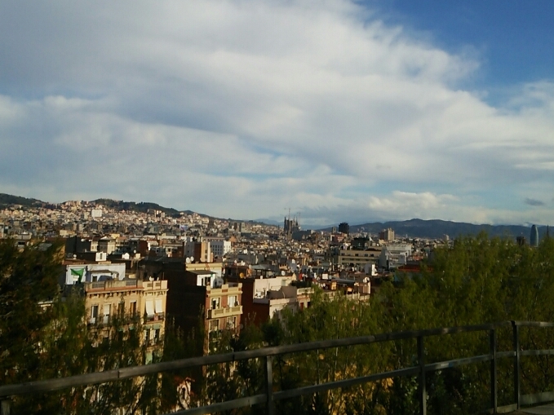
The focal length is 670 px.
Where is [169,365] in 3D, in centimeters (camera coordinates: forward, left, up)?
(404, 65, -95)

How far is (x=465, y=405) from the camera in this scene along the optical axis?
673 centimetres

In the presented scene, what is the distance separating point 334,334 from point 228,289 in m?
35.0

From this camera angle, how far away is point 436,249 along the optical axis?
85.9ft

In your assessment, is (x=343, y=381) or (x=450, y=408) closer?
(x=343, y=381)

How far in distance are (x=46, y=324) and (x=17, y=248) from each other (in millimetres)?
2234

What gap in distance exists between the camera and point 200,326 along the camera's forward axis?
1105 cm

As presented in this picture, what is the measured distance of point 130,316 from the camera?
1366 cm

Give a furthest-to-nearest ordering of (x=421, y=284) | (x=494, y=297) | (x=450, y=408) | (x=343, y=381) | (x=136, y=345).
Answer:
(x=421, y=284) → (x=494, y=297) → (x=136, y=345) → (x=450, y=408) → (x=343, y=381)

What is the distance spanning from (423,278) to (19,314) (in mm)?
14868

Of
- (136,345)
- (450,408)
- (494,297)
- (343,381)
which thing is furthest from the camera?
(494,297)

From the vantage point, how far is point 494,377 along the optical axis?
7.03 metres

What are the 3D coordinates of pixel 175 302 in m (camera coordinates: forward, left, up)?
(54.72, 8.26, -7.79)

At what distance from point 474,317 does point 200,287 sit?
123ft

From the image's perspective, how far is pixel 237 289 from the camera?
57.2 meters

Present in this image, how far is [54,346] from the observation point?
13653 mm

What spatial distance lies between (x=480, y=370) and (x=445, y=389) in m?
1.26

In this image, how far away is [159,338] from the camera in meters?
11.3

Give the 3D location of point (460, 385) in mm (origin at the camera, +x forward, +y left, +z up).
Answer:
(6905, -1853, -1798)

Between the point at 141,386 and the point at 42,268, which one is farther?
the point at 42,268

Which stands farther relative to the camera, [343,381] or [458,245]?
[458,245]

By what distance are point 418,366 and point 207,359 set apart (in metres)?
2.55

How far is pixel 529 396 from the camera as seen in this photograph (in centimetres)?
780
